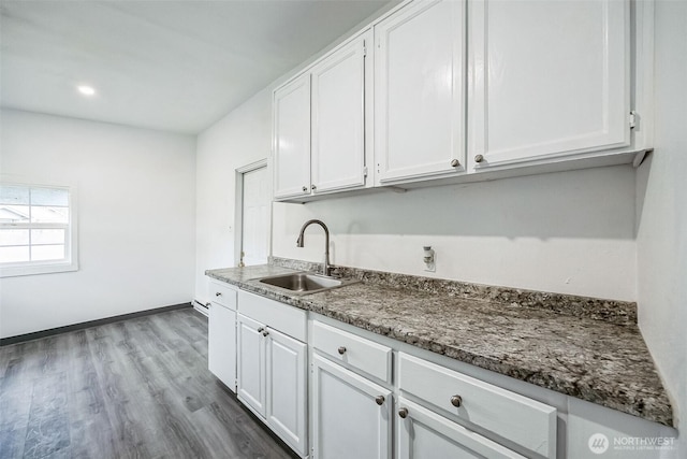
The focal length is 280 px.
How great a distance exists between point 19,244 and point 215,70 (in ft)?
10.2

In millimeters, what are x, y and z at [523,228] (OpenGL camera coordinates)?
(815, 5, -1288)

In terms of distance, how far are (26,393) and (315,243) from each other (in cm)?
248

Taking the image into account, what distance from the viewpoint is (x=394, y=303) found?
4.42 ft

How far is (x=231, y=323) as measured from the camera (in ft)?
6.57

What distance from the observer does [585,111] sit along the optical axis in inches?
35.5

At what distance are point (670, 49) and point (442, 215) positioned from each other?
982 mm

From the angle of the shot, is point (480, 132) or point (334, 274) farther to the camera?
point (334, 274)

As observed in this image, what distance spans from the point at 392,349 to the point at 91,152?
449 centimetres

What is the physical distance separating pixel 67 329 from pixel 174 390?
2.35m

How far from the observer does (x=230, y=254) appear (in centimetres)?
350

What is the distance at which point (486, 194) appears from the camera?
1.40m

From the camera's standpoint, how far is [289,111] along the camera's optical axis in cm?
202

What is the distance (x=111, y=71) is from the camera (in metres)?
2.54

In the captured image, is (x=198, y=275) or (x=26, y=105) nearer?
(x=26, y=105)

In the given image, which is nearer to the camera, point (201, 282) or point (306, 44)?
point (306, 44)

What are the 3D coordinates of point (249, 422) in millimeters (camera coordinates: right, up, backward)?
(-615, -1266, -1861)

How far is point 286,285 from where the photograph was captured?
2176 mm

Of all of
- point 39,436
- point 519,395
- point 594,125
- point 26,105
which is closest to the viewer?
point 519,395

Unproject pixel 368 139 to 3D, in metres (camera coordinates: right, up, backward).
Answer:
(0.14, 0.48, -1.53)

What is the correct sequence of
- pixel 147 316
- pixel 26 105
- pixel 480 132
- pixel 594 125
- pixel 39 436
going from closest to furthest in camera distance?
1. pixel 594 125
2. pixel 480 132
3. pixel 39 436
4. pixel 26 105
5. pixel 147 316

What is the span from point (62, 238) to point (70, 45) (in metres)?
2.46

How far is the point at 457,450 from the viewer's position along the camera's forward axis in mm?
874
